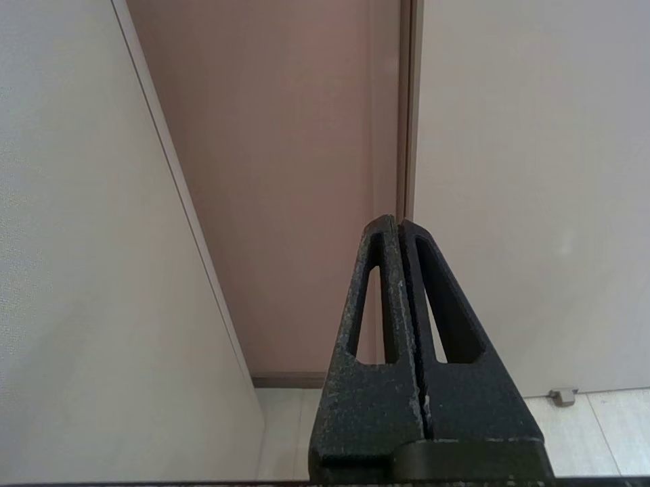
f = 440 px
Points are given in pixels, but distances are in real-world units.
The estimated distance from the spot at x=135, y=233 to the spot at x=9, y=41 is 0.186 meters.
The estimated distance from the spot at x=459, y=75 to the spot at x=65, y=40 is 0.363 meters.
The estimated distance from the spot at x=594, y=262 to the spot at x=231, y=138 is 0.546 meters.
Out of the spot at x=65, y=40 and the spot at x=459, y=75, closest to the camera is the spot at x=65, y=40.
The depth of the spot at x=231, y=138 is 0.612 meters.
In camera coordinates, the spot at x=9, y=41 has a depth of 0.299 meters.
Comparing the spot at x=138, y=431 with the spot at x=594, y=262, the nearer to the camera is the spot at x=138, y=431.
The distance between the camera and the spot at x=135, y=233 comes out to 0.439 meters.
